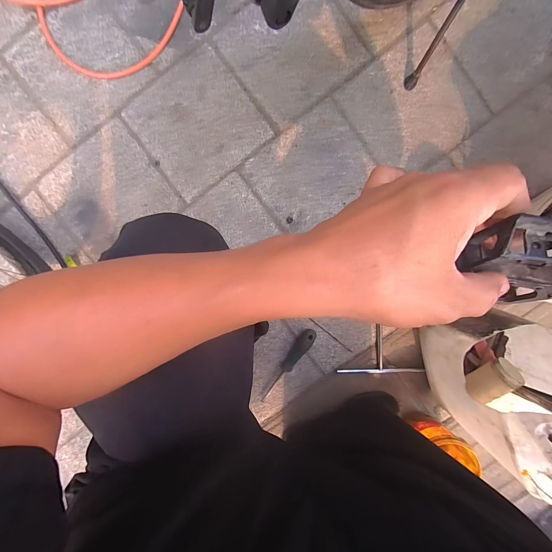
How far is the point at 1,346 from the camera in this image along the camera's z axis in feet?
0.510

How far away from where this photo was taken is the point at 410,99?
592 millimetres

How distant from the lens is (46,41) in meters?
0.603

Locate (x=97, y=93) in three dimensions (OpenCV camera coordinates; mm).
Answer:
(-387, -394, 613)

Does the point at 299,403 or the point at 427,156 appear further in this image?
the point at 299,403

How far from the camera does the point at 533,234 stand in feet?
0.560

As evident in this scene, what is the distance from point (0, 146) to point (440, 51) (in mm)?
960

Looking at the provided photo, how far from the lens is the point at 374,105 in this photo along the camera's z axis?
597mm

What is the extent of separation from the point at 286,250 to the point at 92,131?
2.262 ft

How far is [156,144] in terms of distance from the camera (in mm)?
618

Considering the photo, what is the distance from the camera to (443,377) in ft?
1.723

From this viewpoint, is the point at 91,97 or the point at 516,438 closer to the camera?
the point at 516,438

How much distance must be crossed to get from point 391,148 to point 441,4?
0.965 feet

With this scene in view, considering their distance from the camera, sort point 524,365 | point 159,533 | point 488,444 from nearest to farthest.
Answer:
point 159,533, point 488,444, point 524,365

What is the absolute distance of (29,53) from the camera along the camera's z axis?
605 mm

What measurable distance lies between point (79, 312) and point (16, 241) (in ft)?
2.167

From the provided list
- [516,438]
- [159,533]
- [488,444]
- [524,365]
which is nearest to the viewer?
[159,533]

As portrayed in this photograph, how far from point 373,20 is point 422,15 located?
0.098m

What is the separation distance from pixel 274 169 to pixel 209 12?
273mm

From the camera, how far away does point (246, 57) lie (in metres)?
0.594

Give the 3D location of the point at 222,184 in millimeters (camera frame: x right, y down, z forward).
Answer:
(-117, -202, 621)

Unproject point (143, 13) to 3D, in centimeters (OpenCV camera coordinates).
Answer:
(-27.9, -55.3, 59.5)

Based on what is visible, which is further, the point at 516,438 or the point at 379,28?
the point at 379,28
